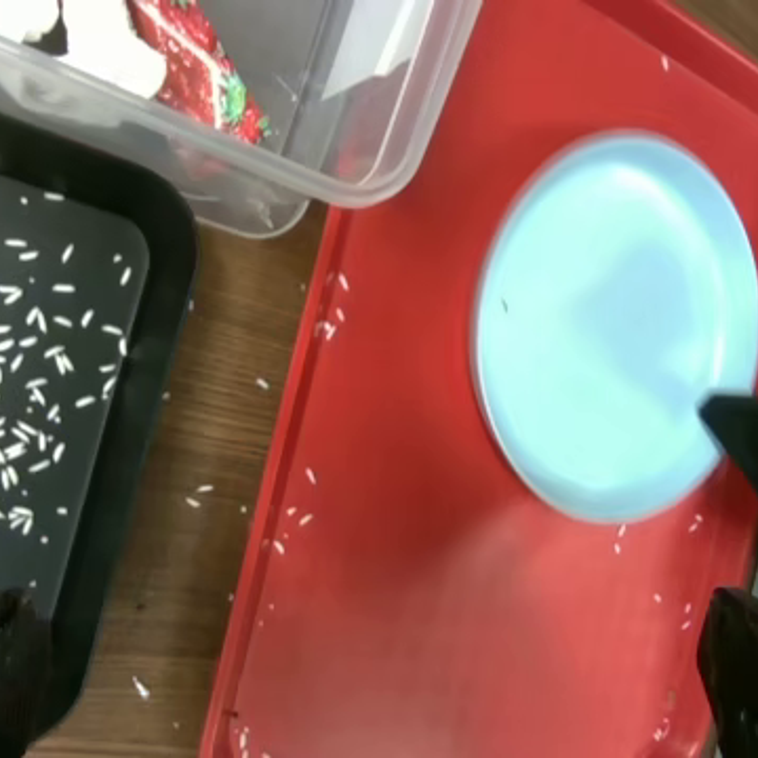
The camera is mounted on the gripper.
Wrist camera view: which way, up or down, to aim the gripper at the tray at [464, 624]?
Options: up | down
down
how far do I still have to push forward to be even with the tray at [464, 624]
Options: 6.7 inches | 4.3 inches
6.7 inches
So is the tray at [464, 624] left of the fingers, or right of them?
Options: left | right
right
